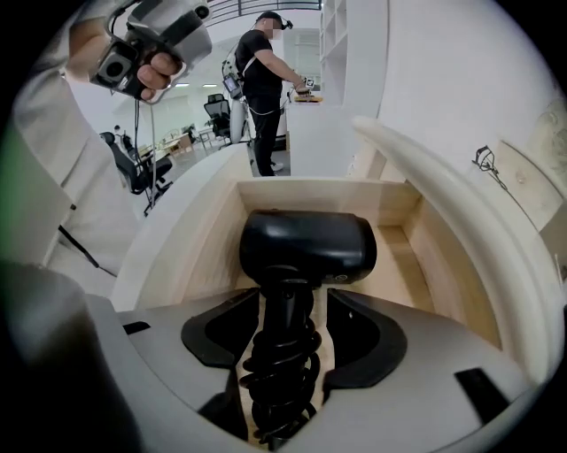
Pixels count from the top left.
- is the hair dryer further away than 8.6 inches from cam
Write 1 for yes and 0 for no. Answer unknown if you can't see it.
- 0
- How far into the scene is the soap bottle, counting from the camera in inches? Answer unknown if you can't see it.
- unknown
